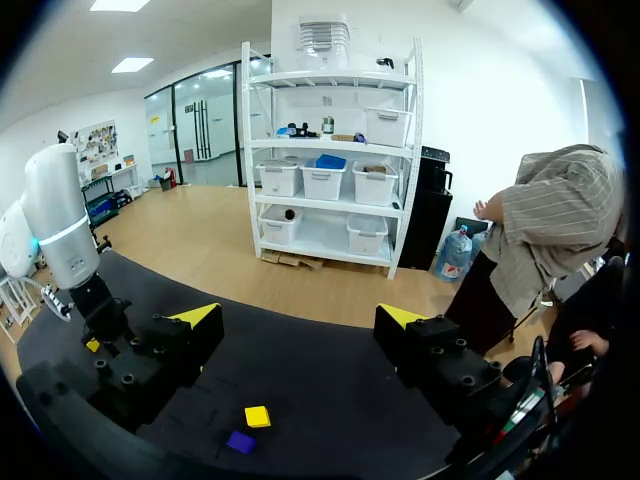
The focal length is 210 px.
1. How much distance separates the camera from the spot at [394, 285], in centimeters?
148.2 centimeters
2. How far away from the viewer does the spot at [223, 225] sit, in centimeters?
232.0 centimeters
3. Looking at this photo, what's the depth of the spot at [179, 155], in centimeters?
350.7 centimeters
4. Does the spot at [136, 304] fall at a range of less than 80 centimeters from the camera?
Yes
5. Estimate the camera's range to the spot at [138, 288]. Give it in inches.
17.4 inches
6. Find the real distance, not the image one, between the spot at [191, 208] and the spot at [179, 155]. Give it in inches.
64.9 inches
